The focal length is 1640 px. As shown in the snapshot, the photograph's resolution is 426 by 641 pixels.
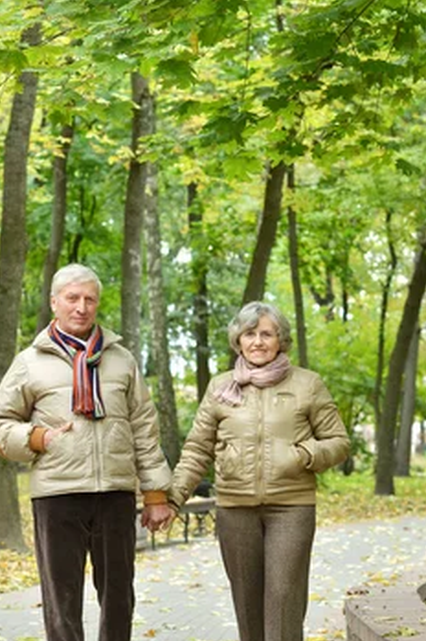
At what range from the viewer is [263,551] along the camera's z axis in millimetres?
8330

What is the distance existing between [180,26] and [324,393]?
87.2 inches

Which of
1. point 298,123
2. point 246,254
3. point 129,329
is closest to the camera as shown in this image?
point 298,123

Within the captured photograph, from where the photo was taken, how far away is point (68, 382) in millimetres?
8020

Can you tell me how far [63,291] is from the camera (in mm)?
8042

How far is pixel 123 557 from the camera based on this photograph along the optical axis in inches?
320

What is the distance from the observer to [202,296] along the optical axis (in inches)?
1620

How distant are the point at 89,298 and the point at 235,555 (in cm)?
150

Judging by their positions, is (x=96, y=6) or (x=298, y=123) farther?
(x=298, y=123)

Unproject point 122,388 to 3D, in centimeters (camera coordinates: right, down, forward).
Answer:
(-45, 34, 812)

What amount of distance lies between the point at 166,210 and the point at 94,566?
4038 cm

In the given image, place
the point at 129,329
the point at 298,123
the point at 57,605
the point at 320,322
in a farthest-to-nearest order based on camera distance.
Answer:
the point at 320,322, the point at 129,329, the point at 298,123, the point at 57,605

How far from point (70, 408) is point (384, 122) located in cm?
468

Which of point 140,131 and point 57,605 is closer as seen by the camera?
point 57,605

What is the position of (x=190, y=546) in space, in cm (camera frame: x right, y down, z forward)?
(-29, 290, 2099)

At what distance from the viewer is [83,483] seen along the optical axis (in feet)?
25.9

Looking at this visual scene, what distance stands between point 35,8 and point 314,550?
11.8 metres

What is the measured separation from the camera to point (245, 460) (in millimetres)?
8204

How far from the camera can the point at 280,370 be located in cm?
823

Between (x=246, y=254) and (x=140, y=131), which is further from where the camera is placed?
(x=246, y=254)

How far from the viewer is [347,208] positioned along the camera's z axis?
1368 inches

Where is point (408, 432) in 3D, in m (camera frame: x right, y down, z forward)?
(5.57, 3.19, 46.83)

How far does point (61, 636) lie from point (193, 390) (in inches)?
2186
